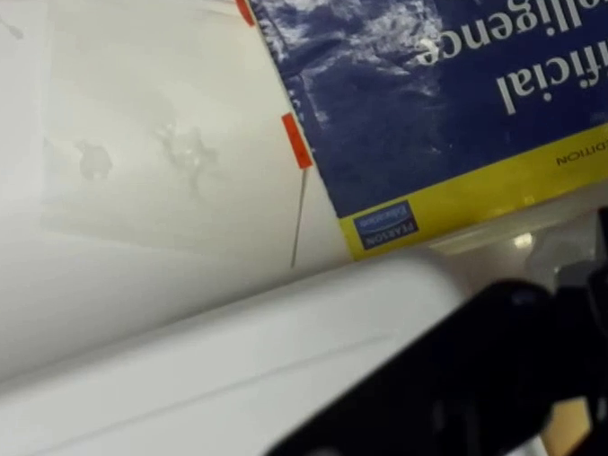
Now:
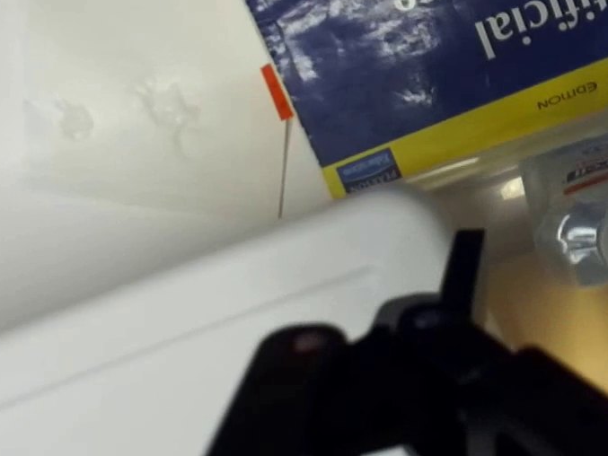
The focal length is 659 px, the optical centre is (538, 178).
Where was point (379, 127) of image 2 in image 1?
[397, 180]
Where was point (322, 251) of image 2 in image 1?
[341, 314]
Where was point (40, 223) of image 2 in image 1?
[55, 261]
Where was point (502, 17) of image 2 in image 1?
[524, 73]
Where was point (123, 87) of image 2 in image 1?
[143, 129]
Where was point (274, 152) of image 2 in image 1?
[290, 198]
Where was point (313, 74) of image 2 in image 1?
[333, 126]
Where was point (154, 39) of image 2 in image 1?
[175, 83]
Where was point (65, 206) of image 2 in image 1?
[80, 244]
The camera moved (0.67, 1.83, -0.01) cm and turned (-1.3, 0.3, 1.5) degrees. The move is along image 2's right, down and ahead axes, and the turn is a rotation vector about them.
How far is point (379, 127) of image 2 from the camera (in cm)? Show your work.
In image 1: (397, 180)
Lens distortion: small
Corrected for the turn = (397, 180) rotated by (1.3, -0.3, -1.5) degrees = (393, 169)
Disparity in y = 169 − 127 = 42 px
Pixels from centre = 169 − 178 = -9 px
Depth = (focal length × move down − pixels from centre × move ahead) ÷ disparity = (659 × 1.83 − (-9) × (-0.01)) ÷ 42 = (1205.97 − 0.09) ÷ 42 = 1205.88 ÷ 42 = 28.7 cm
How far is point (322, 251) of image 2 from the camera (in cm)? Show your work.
In image 1: (341, 314)
Lens distortion: small
Corrected for the turn = (341, 314) rotated by (1.3, -0.3, -1.5) degrees = (342, 304)
Disparity in y = 304 − 251 = 53 px
Pixels from centre = 304 − 178 = 126 px
Depth = (focal length × move down − pixels from centre × move ahead) ÷ disparity = (659 × 1.83 − 126 × (-0.01)) ÷ 53 = (1205.97 − (-1.26)) ÷ 53 = 1207.23 ÷ 53 = 22.8 cm
